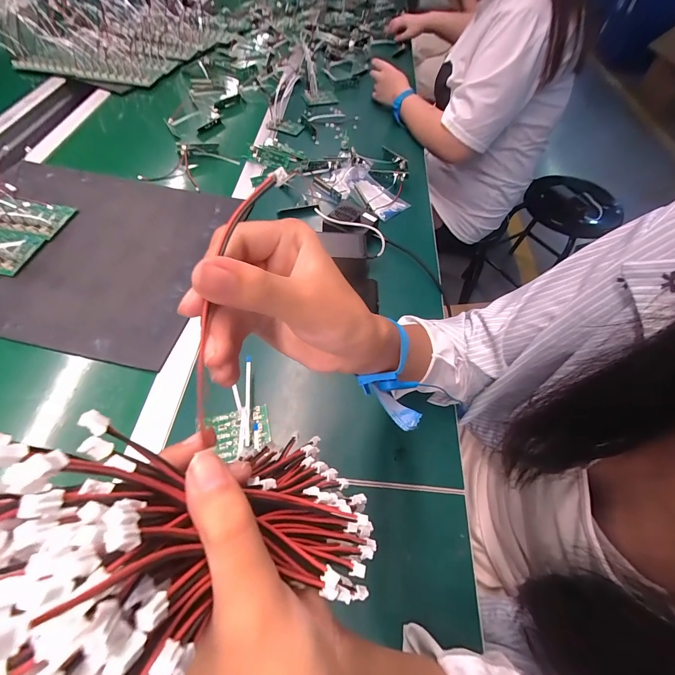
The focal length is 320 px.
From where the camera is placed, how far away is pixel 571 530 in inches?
9.74

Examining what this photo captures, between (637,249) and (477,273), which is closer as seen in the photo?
(637,249)

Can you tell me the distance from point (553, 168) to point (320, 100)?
187.5cm

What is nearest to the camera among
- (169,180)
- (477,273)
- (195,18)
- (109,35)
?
(169,180)

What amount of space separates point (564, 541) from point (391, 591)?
6.62 inches

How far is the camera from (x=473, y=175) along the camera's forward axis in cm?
78.0

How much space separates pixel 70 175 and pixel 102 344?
0.405m

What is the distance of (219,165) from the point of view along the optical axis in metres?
0.672

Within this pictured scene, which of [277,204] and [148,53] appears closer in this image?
[277,204]

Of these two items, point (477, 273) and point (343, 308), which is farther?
point (477, 273)

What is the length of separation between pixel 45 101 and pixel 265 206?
27.50 inches

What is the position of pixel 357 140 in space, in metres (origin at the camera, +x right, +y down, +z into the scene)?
(0.045, -0.437, 0.715)

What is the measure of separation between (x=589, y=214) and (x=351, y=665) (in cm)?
129.2

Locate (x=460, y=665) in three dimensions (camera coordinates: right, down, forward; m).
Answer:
(0.086, 0.230, 0.226)

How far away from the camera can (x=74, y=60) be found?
77.1 cm

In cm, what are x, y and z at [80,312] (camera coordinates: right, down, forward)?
(-35.8, -3.5, 45.1)

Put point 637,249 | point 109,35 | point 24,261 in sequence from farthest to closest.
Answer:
point 109,35 → point 24,261 → point 637,249

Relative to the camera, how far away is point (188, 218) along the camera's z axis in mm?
568

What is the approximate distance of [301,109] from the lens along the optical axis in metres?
0.800

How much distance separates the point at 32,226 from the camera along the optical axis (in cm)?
51.8

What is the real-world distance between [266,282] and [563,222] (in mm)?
1232

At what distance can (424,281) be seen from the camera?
0.520 metres

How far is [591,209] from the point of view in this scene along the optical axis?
101.0 cm
